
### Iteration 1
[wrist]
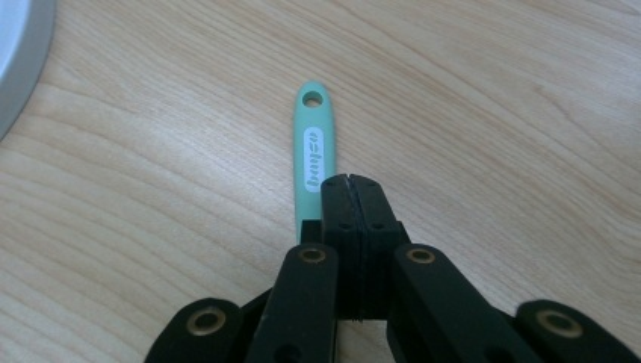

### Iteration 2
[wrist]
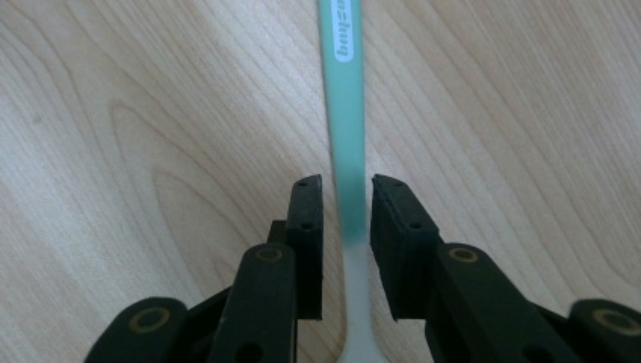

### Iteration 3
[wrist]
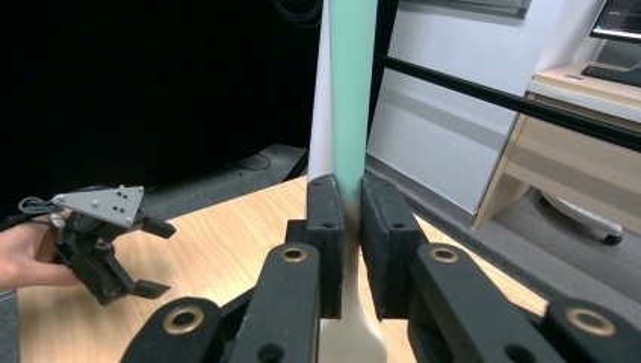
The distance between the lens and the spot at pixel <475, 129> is 57.3 in.
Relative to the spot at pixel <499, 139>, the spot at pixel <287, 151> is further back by 29.7 in.
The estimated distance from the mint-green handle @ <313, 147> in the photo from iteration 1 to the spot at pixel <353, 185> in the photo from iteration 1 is 1.0 in.
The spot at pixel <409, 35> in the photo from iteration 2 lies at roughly 4.9 in from the camera.
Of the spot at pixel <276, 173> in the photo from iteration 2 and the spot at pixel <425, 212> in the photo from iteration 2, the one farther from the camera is the spot at pixel <276, 173> in the photo from iteration 2.
